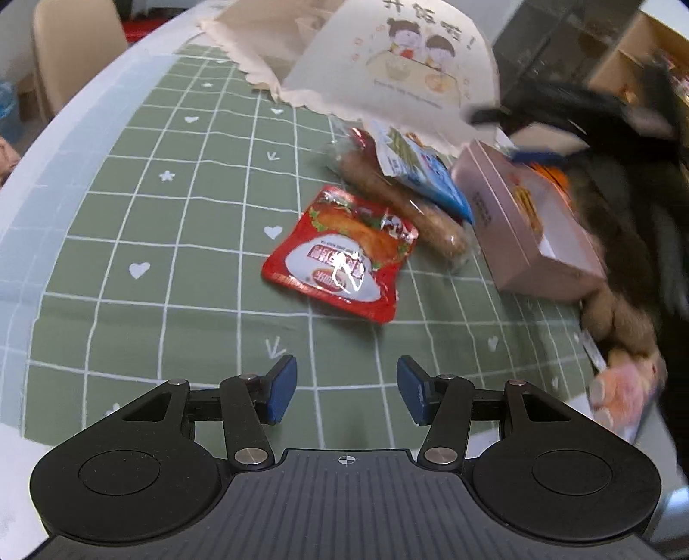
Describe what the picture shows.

An open black gripper faces a table with a checked cloth, where packaged snacks lie near a pink box and a cream cloth with cartoon children on it, with plush toys at the right.

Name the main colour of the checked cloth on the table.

Green

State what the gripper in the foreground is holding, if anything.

Nothing

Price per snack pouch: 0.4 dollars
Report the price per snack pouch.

The price per snack pouch is 0.4 dollars.

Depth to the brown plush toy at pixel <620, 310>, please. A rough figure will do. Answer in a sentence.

The z-distance from the camera to the brown plush toy at pixel <620, 310> is 12 inches.

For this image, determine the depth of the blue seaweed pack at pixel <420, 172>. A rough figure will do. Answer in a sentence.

The camera's distance to the blue seaweed pack at pixel <420, 172> comes out to 11 inches.

